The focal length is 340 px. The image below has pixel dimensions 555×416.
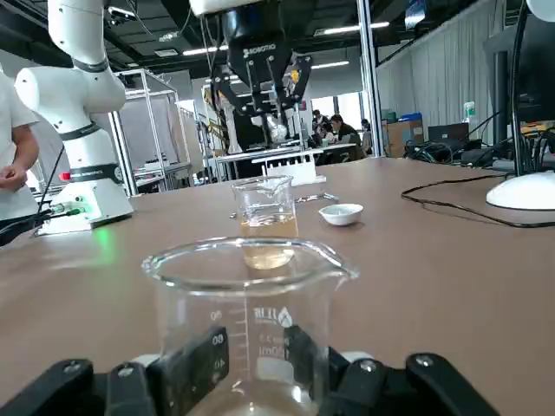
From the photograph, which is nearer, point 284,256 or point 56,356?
point 284,256

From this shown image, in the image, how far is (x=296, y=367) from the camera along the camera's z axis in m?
0.11

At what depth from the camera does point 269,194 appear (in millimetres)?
385

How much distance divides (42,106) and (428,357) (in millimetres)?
898

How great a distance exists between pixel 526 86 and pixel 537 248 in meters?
0.98

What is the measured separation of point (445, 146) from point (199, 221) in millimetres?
873

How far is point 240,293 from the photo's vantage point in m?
0.11

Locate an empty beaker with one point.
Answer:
(250, 290)

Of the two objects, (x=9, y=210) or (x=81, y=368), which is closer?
(x=81, y=368)

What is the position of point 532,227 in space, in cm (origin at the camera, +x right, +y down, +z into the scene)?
(30.2, 2.2, 39.7)

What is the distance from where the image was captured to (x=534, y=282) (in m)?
0.28

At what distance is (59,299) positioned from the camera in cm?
39.6

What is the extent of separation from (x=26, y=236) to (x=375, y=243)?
91.3cm

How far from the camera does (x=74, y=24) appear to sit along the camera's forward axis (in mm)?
779

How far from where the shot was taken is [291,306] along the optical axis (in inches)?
4.32

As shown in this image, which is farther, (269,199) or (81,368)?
(269,199)

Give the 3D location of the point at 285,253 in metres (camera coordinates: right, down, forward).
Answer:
(0.003, 0.022, 0.167)

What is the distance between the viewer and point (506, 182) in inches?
20.86
